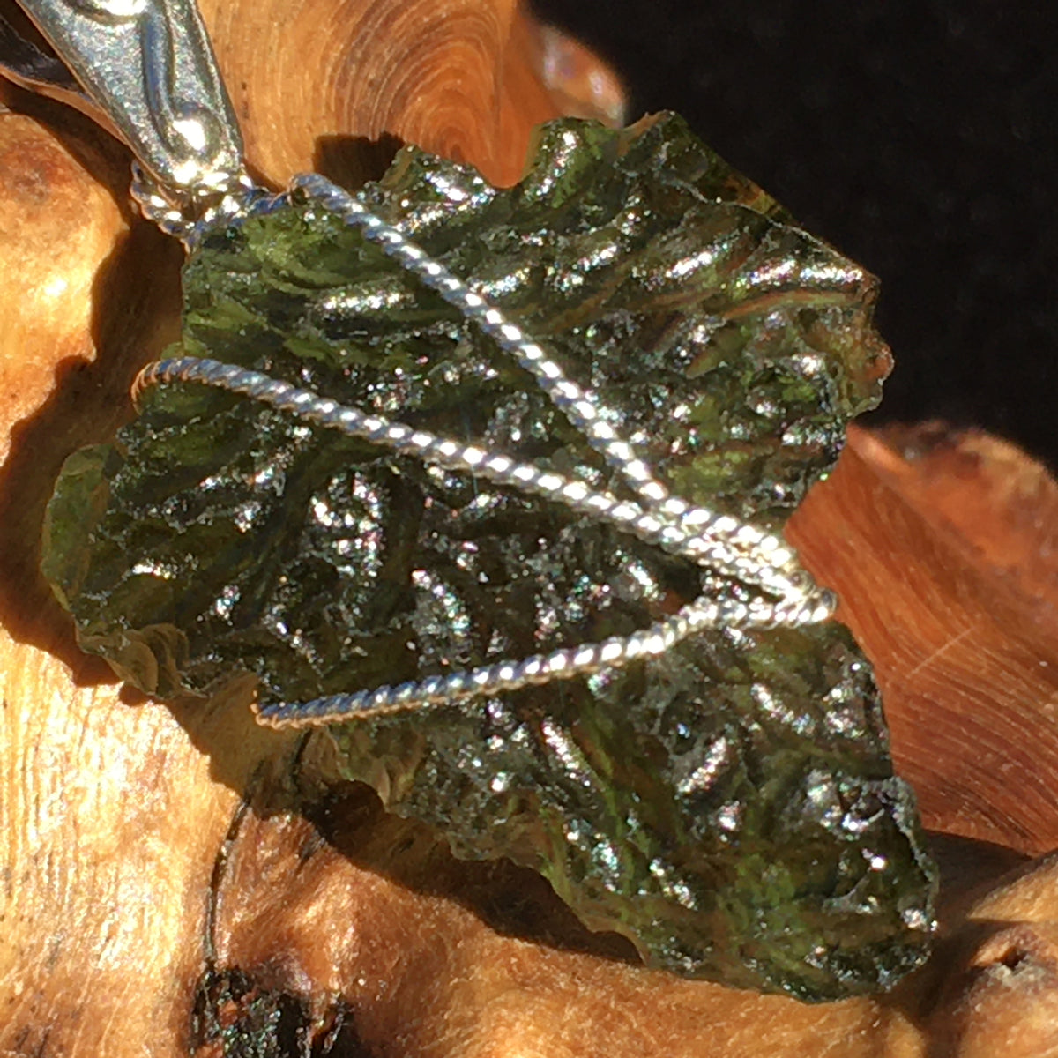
longest dimension the green moldavite stone
In cm, please.
Answer:
2.7
The silver wire wrap — real length, in cm?
Answer:
1.8
width of the green moldavite stone, in cm?
Answer:
1.9
In this picture, how far from the camera is the green moldavite stone, in cm?
Answer:
5.0
